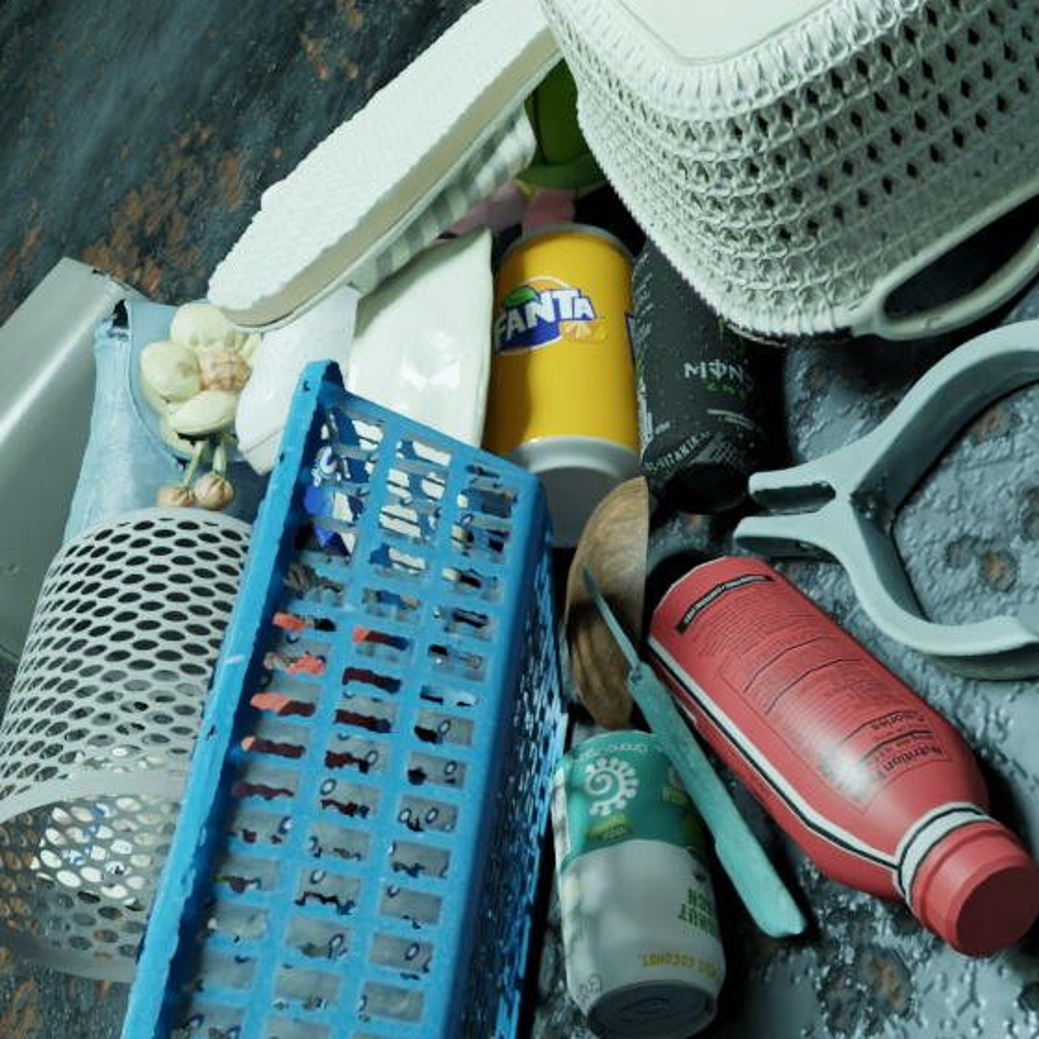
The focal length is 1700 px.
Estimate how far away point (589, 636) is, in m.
0.657
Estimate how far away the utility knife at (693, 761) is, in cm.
59.5
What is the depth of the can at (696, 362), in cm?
72.7
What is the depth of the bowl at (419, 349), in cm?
79.6
